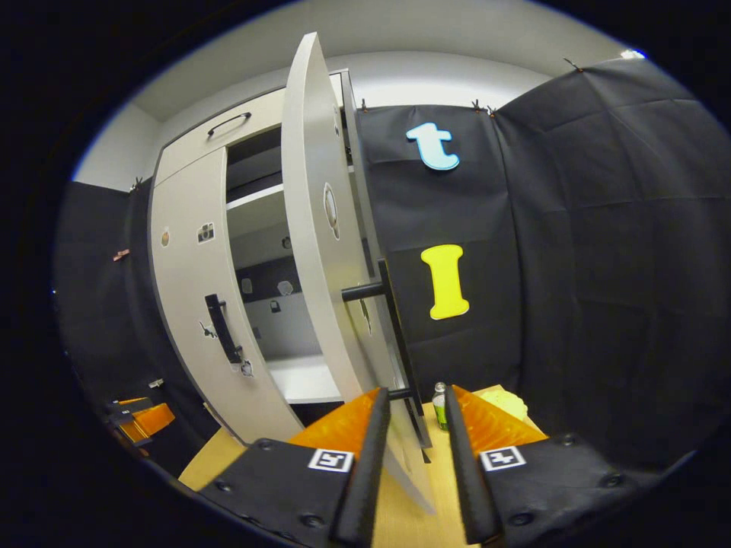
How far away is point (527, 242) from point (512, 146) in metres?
0.49

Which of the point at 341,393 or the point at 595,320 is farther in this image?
the point at 595,320

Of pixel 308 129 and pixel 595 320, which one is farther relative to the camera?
pixel 595 320

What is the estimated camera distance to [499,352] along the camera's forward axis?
0.89m

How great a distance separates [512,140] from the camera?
765mm

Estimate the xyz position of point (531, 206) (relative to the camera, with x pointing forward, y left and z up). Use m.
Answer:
(0.787, -0.653, 0.322)

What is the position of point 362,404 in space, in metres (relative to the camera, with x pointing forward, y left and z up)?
(0.119, 0.005, -0.082)

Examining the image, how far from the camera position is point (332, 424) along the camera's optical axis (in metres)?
0.10

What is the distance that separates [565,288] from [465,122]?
0.90m

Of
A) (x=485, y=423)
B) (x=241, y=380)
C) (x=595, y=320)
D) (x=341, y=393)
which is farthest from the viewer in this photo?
(x=595, y=320)

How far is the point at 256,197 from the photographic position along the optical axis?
0.45 metres

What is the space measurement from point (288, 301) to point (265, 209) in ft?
1.00

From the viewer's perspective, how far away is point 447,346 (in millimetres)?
869

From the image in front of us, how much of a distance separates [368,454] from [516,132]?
4.064ft

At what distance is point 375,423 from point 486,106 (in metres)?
1.28

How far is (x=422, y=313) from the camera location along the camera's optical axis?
0.85 metres

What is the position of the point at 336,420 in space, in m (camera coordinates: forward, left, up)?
(0.101, 0.018, -0.081)

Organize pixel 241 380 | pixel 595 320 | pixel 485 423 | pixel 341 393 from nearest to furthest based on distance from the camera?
pixel 485 423, pixel 341 393, pixel 241 380, pixel 595 320

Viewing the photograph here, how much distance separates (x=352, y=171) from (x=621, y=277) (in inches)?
35.62

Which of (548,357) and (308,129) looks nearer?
(308,129)

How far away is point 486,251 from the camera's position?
0.84m

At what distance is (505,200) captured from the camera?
0.82 metres

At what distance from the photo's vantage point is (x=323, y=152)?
0.625 ft
